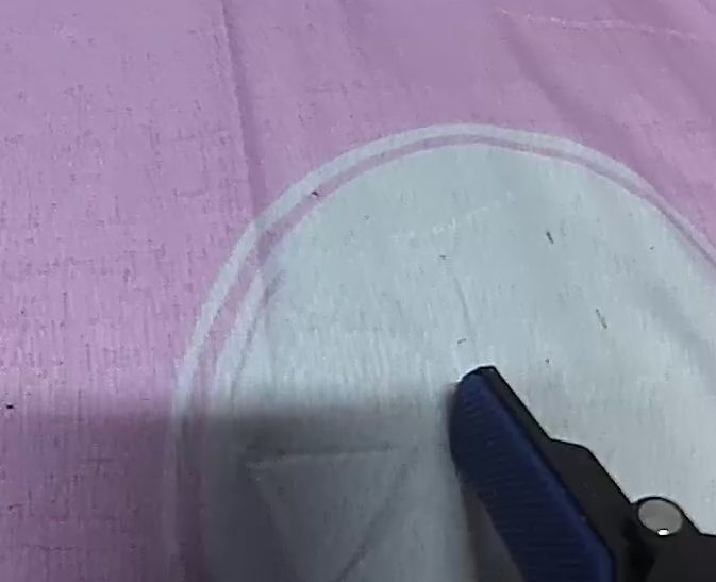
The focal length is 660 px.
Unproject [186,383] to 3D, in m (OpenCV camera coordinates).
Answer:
(-0.030, 0.017, 0.112)

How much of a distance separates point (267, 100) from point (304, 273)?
0.045 metres

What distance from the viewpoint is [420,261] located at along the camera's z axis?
135 millimetres

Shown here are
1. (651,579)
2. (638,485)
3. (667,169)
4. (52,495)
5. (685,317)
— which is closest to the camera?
(651,579)

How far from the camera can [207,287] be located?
4.78 inches

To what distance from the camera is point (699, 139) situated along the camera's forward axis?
0.577ft

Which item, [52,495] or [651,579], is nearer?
[651,579]

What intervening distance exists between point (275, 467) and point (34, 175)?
3.07 inches

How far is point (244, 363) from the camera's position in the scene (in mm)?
117

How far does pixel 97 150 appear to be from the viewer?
0.426ft

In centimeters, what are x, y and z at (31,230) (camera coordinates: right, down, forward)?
(-6.4, -1.1, 11.8)

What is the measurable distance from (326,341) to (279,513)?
3.3 cm

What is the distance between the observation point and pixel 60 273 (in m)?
0.115

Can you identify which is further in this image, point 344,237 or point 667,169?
point 667,169

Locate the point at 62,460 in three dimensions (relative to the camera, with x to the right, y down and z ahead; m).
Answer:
(-0.048, 0.030, 0.101)

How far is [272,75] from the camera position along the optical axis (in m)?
0.150

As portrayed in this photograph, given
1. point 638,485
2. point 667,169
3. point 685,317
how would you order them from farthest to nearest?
point 667,169, point 685,317, point 638,485

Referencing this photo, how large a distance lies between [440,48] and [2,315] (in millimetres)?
128

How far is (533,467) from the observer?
0.302ft

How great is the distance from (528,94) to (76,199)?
118 mm

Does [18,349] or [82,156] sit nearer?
[18,349]

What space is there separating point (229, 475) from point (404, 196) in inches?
2.74

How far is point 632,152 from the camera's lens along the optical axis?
0.166 m
